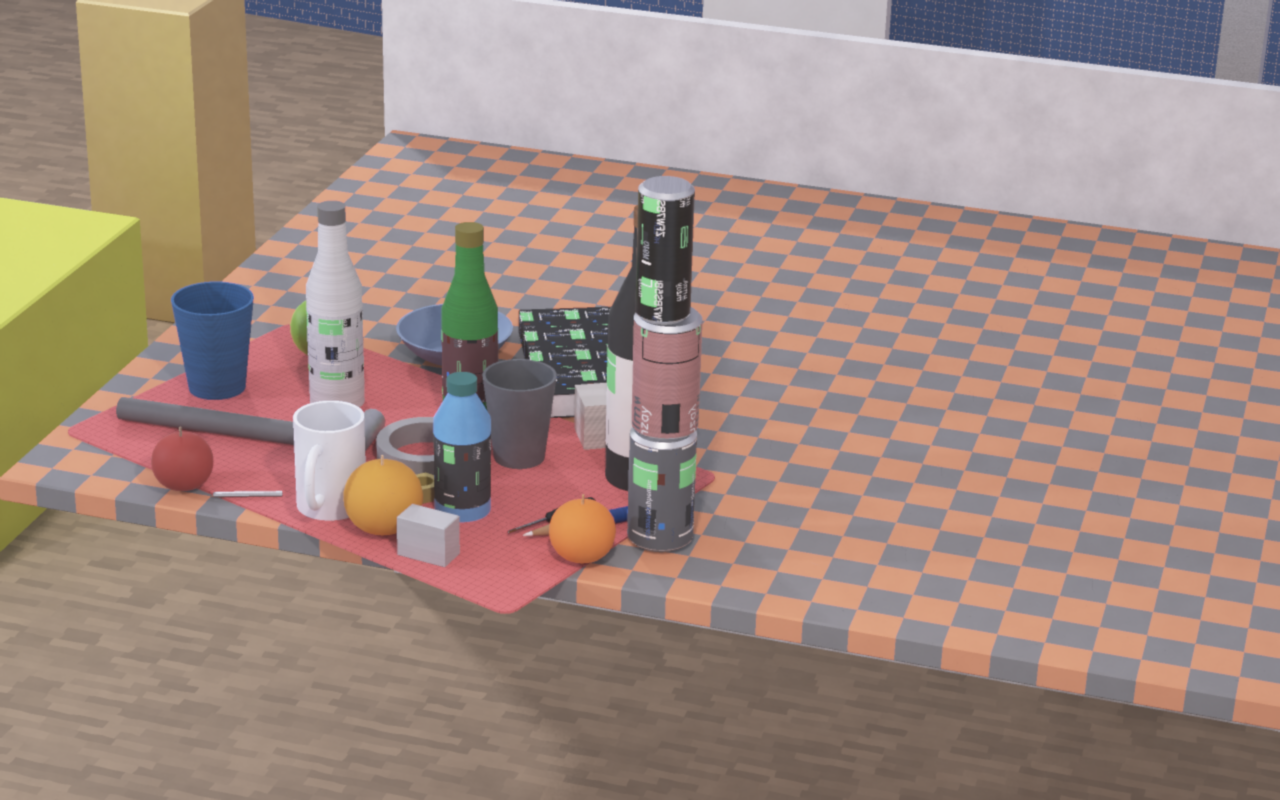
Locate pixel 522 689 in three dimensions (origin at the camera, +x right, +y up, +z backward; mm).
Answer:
(-166, -408, -3645)

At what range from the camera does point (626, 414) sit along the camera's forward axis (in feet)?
8.643

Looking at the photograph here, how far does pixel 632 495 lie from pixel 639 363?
0.472 ft

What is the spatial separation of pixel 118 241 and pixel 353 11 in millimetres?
2126

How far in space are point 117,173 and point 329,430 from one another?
2104mm

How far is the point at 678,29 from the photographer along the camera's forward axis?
3415mm

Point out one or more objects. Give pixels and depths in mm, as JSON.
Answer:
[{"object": "bottle", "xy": [462, 451], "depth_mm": 2570}]

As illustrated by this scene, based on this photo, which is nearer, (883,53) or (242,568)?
(883,53)

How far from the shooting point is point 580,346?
2.916 meters

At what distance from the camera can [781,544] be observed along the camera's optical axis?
8.487ft

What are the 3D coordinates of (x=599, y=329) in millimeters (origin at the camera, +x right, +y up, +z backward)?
(-46, 81, -2958)

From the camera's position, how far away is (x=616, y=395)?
263.4 centimetres

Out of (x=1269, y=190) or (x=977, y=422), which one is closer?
(x=977, y=422)

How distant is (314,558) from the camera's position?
12.986 ft

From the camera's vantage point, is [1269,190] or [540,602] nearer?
[1269,190]

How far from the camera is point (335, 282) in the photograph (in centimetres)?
275.3

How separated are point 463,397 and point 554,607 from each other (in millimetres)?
1323

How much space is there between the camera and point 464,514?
260.2cm
